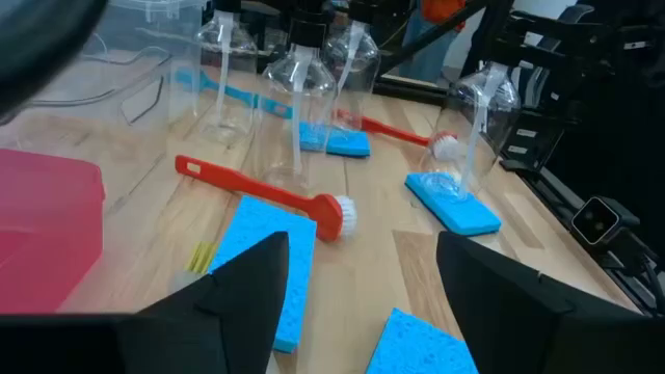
Relative to the gripper, the sponge at (260, 218) is on the left.
From the end effector fingertips to the black bottle cap at (361, 16) it is 0.341 metres.
Measured along the approach axis, the fingertips are short of the sponge at (260, 218) by 0.129 metres.
